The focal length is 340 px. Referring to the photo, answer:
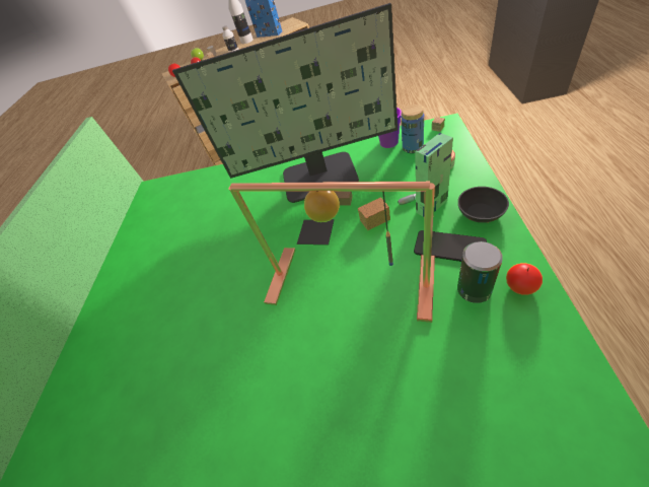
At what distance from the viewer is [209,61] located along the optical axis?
0.745 m

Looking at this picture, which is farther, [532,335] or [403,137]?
[403,137]

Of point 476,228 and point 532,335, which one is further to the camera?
point 476,228

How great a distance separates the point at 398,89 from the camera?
8.672 feet

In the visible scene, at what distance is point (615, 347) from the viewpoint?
3.935 feet

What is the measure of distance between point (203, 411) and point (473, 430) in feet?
1.605

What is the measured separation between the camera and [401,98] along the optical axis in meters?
2.549

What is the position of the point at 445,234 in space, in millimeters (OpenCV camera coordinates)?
(284, -20, 788)

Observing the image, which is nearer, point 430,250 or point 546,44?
point 430,250

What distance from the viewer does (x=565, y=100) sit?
2125 millimetres

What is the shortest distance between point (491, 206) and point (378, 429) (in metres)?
0.569

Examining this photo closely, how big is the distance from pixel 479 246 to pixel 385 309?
22.5 centimetres

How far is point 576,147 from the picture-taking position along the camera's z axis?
185.1 centimetres

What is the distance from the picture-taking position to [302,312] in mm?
746

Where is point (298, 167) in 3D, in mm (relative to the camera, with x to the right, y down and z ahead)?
(-82, -241, 1072)

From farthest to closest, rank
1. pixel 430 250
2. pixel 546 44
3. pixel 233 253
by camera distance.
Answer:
pixel 546 44
pixel 233 253
pixel 430 250

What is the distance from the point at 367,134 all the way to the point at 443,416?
714 millimetres

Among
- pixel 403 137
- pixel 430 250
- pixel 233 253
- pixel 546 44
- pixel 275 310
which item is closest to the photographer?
pixel 430 250

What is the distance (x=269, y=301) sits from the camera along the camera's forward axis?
0.769m

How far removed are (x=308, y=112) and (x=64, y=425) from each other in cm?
89.0

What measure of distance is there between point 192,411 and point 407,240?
58.8 centimetres

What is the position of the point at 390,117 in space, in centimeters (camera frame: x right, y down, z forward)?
(18.2, -34.6, 92.1)

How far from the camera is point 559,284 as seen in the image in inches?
26.17
